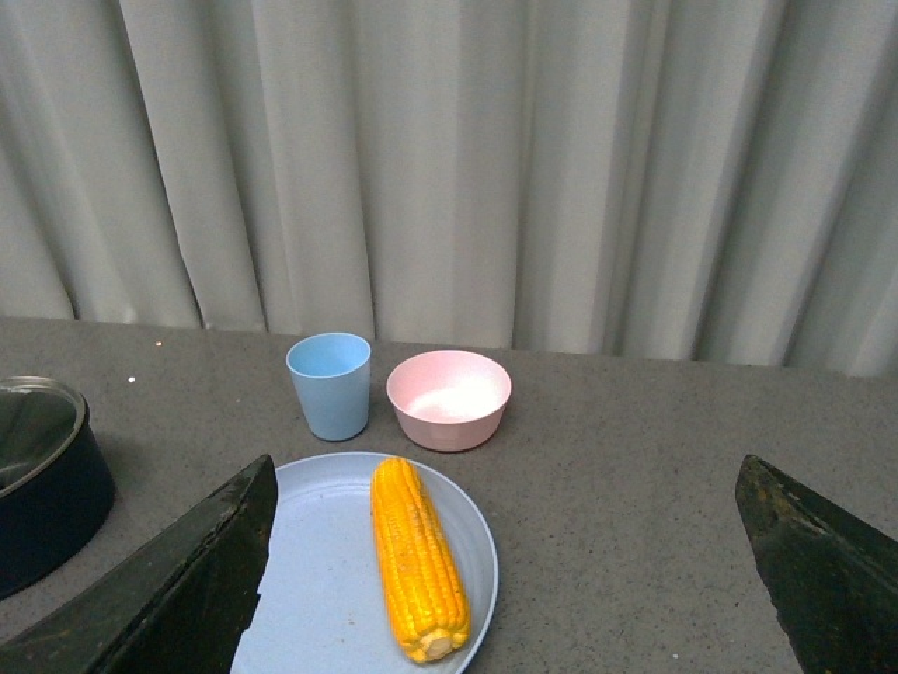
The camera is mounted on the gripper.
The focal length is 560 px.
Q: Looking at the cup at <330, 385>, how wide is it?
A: ~6.7 cm.
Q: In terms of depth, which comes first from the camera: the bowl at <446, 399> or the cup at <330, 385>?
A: The cup.
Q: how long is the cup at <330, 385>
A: ~10.3 cm.
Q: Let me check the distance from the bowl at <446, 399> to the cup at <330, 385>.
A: ~14.2 cm.
